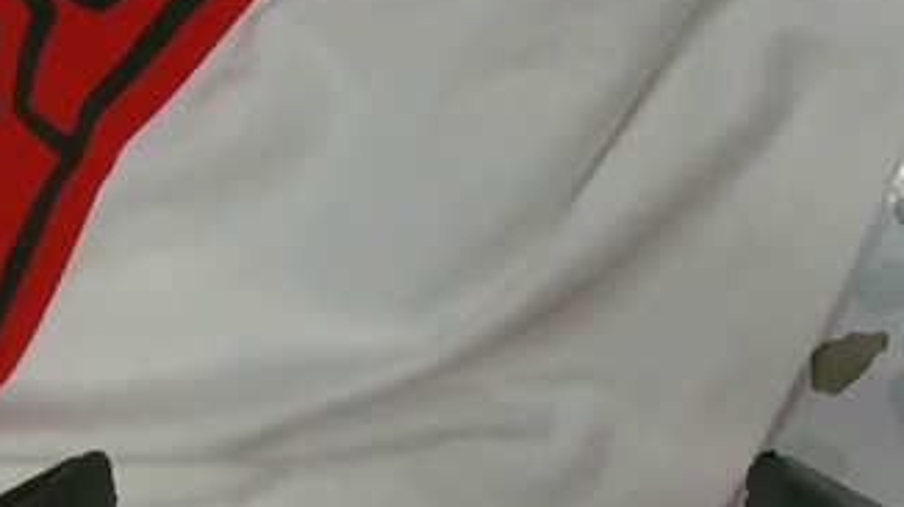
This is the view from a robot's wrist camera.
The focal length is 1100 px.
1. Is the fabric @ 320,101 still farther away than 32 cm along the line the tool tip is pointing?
no
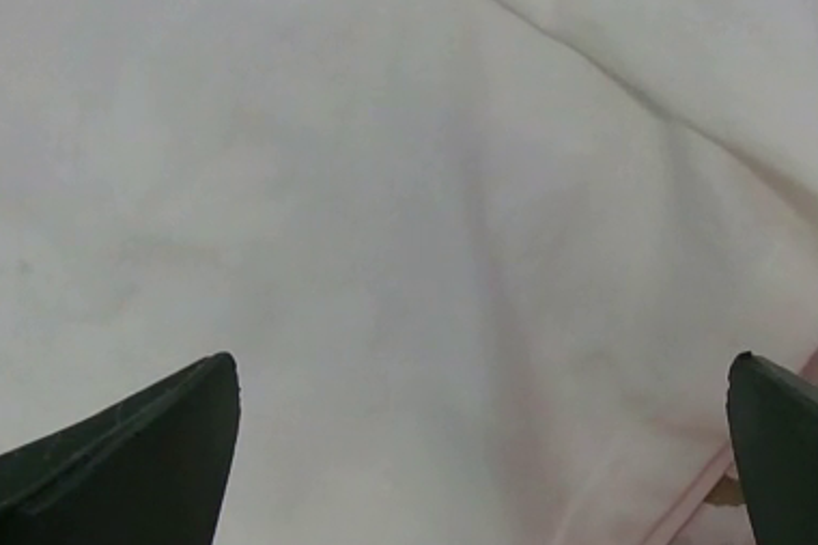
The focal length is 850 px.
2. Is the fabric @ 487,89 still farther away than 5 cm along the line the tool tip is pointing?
yes
